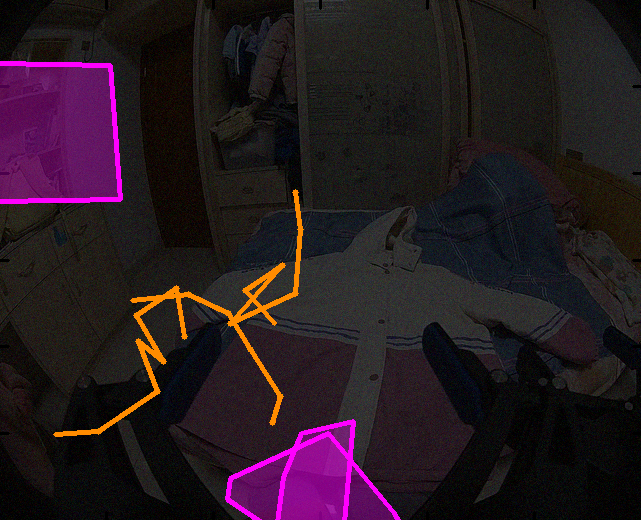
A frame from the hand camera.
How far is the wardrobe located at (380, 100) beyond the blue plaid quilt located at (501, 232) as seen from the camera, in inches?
12.3 inches
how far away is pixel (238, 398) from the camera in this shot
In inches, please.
13.2 inches
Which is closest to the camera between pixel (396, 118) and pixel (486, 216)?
pixel (486, 216)
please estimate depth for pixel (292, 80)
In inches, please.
43.9 inches
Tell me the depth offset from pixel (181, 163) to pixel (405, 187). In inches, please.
-15.9 inches
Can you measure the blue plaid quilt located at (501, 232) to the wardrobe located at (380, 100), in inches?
34.2 inches
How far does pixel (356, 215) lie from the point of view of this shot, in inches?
46.4 inches
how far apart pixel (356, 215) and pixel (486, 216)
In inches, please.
24.0 inches
